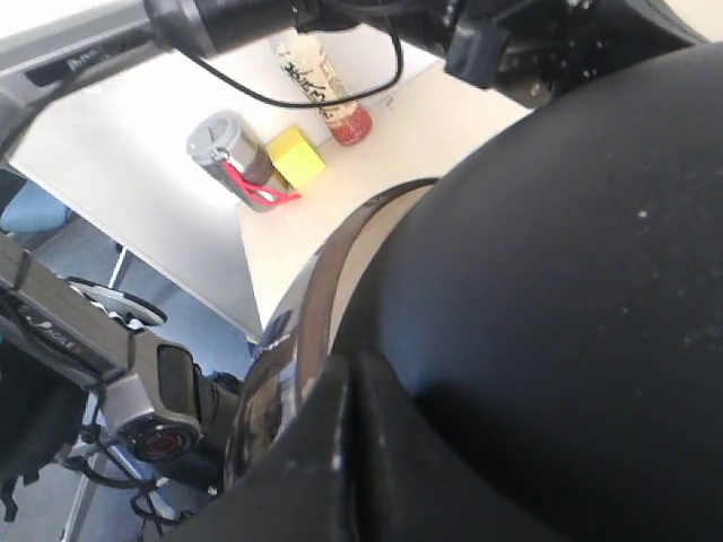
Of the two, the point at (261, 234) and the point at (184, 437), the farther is the point at (261, 234).
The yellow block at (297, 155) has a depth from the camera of 0.743 metres.
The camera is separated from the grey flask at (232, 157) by 0.702 metres.
